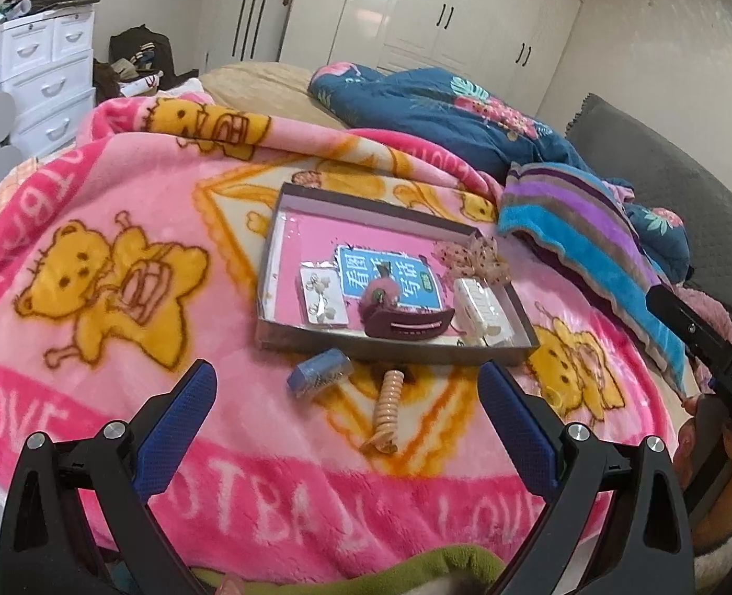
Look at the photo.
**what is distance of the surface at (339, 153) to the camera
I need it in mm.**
Roughly 510 millimetres from the viewpoint.

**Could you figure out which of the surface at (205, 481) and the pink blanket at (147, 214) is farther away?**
The pink blanket at (147, 214) is more distant.

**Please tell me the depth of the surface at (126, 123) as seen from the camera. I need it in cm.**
That's 33.6 centimetres.

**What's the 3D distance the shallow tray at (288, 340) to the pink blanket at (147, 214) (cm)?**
Estimated: 24.3 centimetres.

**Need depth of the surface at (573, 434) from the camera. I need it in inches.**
Estimated at 2.7 inches.

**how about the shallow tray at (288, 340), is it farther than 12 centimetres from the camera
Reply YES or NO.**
YES

